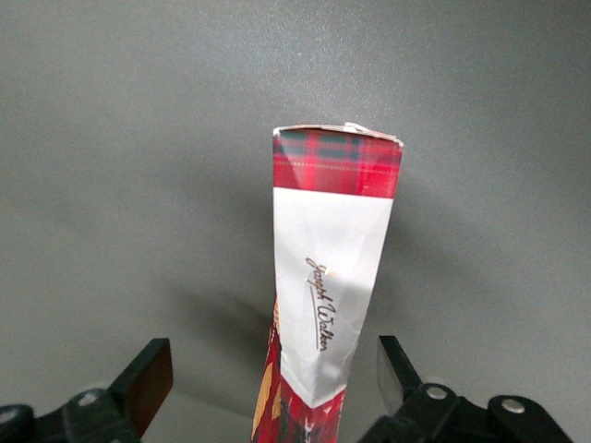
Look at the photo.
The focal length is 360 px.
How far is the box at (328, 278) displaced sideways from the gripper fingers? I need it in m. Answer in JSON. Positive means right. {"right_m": 0.02}
